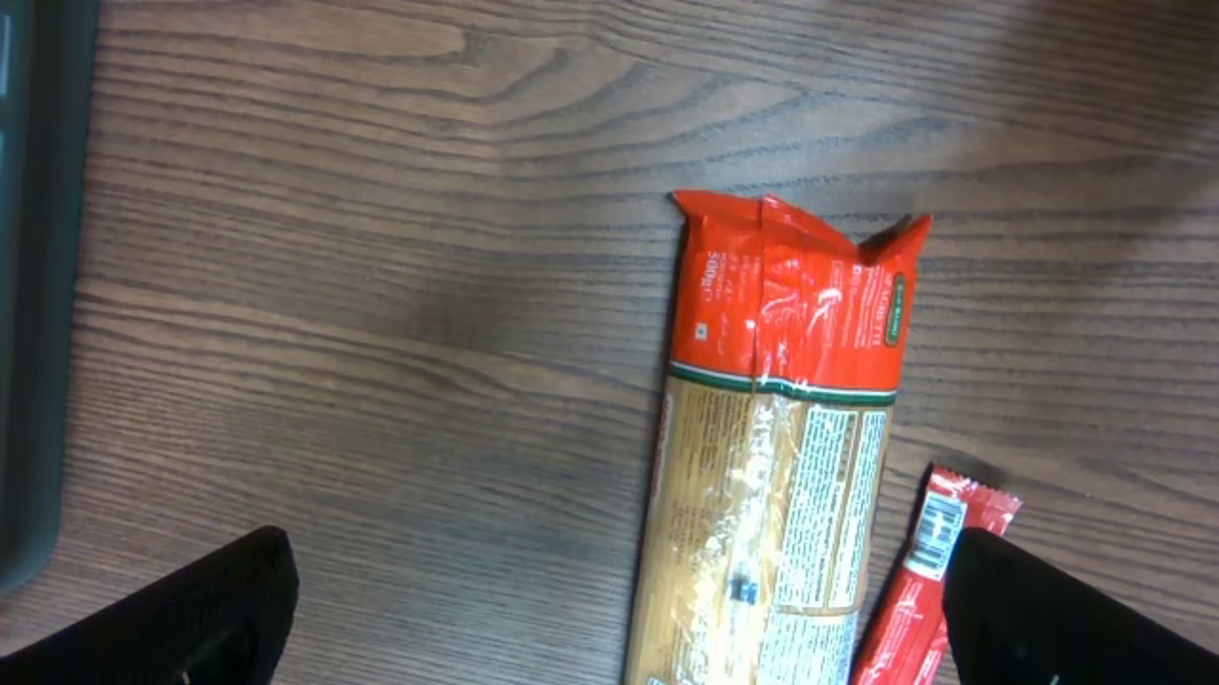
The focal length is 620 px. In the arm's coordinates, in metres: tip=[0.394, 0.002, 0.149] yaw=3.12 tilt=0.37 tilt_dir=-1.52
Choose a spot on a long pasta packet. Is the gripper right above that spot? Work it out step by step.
Long pasta packet: pixel (793, 295)
Where the gripper would land: (621, 394)
Offset right in the picture ≈ 0.058 m
Offset up in the picture ≈ 0.040 m
Picture right, in the arm's axes = (cos(yaw), sin(yaw)) = (cos(3.12), sin(3.12)) = (-1.000, 0.022)
Picture up, in the arm's axes = (-sin(yaw), cos(yaw)) = (-0.022, -1.000)
Move = offset right × picture right + offset up × picture up = 0.058 × (-1.000, 0.022) + 0.040 × (-0.022, -1.000) = (-0.059, -0.039) m
New position = tip + move = (0.394, 0.002) + (-0.059, -0.039) = (0.335, -0.037) m
Length of the move = √((-0.059)² + (-0.039)²) = 0.071 m
Lined up (within 0.02 m)? 0.071 ≥ 0.02, so no
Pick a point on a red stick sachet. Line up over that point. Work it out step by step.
Red stick sachet: pixel (903, 649)
Where the gripper would land: (621, 394)
Offset right in the picture ≈ 0.116 m
Offset up in the picture ≈ -0.103 m
Picture right, in the arm's axes = (cos(yaw), sin(yaw)) = (cos(3.12), sin(3.12)) = (-1.000, 0.022)
Picture up, in the arm's axes = (-sin(yaw), cos(yaw)) = (-0.022, -1.000)
Move = offset right × picture right + offset up × picture up = 0.116 × (-1.000, 0.022) + (-0.103) × (-0.022, -1.000) = (-0.114, 0.106) m
New position = tip + move = (0.394, 0.002) + (-0.114, 0.106) = (0.280, 0.108) m
Length of the move = √((-0.114)² + 0.106²) = 0.156 m
Already lined up (within 0.02 m)? 0.156 ≥ 0.02, so no
